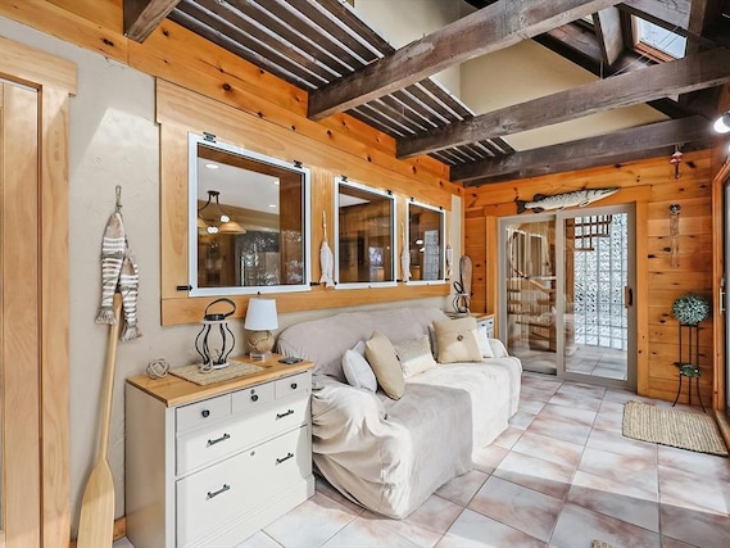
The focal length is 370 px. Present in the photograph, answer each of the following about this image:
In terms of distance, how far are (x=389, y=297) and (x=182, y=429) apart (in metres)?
2.48

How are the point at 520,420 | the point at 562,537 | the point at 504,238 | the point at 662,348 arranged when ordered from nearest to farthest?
the point at 562,537 < the point at 520,420 < the point at 662,348 < the point at 504,238

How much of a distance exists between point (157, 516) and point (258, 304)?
1151 millimetres

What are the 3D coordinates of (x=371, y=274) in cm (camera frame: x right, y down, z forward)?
(6, 0, 365)

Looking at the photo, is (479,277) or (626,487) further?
(479,277)

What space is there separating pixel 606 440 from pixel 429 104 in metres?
3.09

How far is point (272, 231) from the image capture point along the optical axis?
2.69 meters

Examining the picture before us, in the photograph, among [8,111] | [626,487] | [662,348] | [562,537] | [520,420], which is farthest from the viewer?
[662,348]

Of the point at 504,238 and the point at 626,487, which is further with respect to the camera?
the point at 504,238

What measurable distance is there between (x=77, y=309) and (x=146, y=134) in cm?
101

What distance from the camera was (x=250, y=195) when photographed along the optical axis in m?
2.54

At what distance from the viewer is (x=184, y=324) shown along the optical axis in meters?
2.16

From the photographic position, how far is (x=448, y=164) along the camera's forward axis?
4.76 meters

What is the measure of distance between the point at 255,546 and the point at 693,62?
3.87 meters

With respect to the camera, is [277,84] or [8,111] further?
[277,84]

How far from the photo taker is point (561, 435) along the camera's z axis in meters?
3.11

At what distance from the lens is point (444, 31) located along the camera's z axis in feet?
7.03

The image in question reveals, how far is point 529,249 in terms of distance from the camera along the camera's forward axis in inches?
203

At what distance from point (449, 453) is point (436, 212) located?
9.97 ft

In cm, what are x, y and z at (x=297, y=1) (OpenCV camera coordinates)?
(-36, -144, 195)

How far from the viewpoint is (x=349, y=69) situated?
259cm

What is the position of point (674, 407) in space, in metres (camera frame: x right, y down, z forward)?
(3.06, 1.33, 3.81)

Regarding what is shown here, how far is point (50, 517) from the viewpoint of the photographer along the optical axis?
162cm
